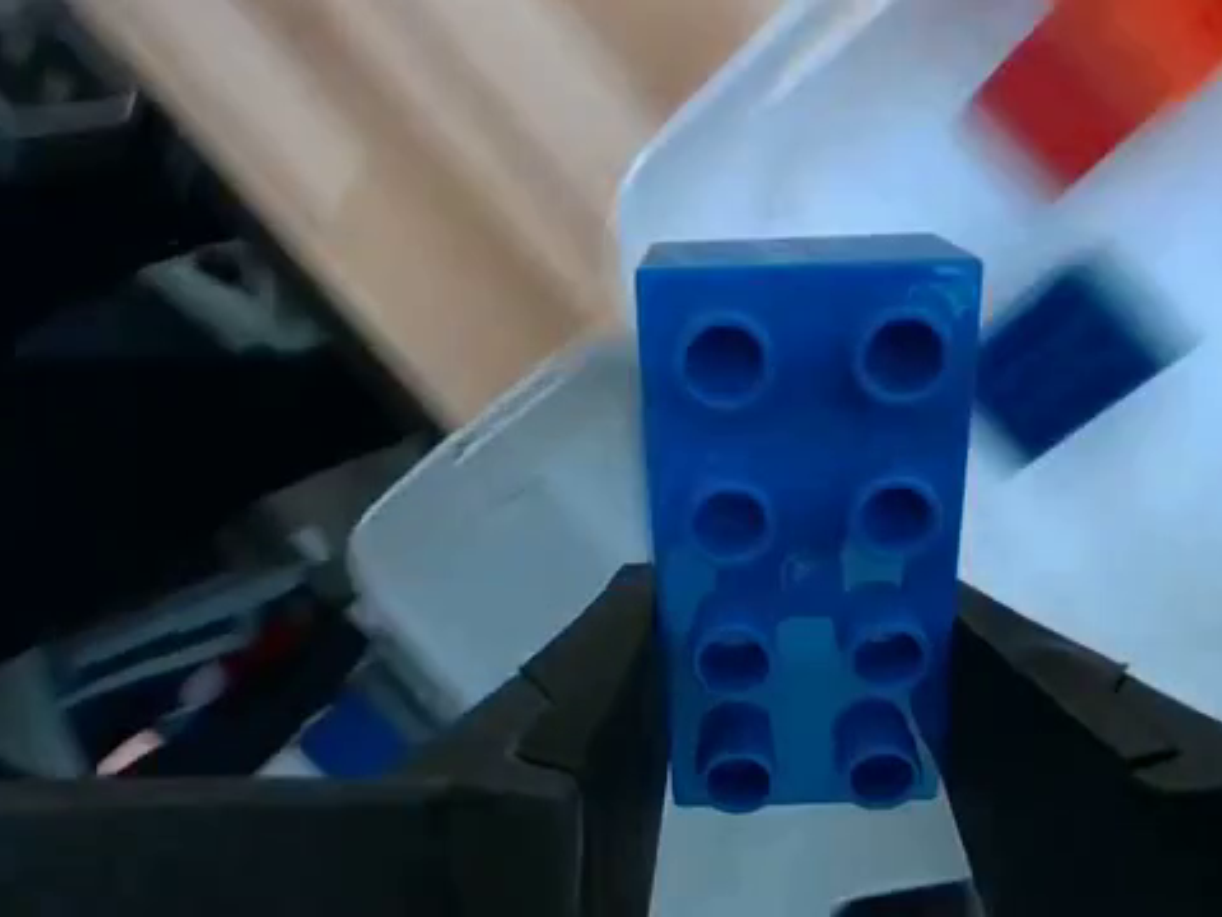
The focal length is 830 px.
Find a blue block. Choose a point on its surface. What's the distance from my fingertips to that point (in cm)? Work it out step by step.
Where the fingertips would meet: at (803, 607), depth ≈ 10.9 cm
Blue block: at (805, 332), depth ≈ 7.6 cm
Ahead = object depth - fingertip depth = 7.6 - 10.9 = -3.3 cm
Right of the fingertips ≈ -0.3 cm
Down from the fingertips ≈ -3.1 cm
Straight-line distance = √(ahead² + right² + down²) = √((-3.3)² + (-0.3)² + (-3.1)²) = 4.5 cm
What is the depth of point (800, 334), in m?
0.076
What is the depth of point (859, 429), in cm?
8.0
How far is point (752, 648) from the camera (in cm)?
9.0
